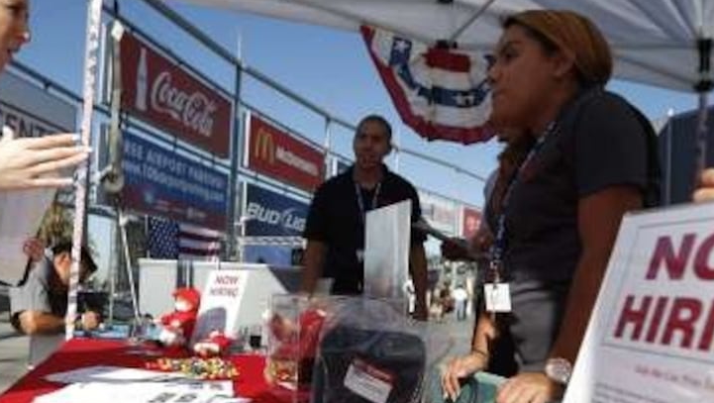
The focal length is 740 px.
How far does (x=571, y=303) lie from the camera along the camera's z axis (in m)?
1.27

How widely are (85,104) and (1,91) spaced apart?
415 cm

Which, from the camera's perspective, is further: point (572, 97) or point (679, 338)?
point (572, 97)

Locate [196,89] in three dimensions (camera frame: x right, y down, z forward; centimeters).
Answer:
(-131, -91, 614)

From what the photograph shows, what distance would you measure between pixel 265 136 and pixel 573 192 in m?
7.10

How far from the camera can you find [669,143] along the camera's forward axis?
4.27 meters

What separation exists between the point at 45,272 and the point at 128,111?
2124mm

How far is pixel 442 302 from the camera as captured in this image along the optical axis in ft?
59.6

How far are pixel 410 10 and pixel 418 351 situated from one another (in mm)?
2817

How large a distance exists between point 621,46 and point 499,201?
2.58 meters

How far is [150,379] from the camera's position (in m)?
1.70

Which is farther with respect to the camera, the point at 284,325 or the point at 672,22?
the point at 672,22

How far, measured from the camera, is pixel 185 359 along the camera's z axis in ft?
6.84

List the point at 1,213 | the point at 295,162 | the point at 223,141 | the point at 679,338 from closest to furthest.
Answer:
the point at 679,338
the point at 1,213
the point at 223,141
the point at 295,162

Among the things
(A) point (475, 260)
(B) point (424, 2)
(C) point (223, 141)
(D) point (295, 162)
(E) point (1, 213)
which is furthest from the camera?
(D) point (295, 162)

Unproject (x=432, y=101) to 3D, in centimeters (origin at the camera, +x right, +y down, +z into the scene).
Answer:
(44, -58, 430)

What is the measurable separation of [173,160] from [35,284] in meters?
3.31

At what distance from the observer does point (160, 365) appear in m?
1.95

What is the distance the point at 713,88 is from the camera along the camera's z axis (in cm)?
414

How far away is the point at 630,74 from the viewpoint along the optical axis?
4291mm

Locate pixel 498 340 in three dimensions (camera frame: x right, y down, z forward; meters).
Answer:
(0.33, 0.32, 1.69)

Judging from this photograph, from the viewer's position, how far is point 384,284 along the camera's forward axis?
74.5 inches

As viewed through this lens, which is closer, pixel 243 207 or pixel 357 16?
pixel 357 16
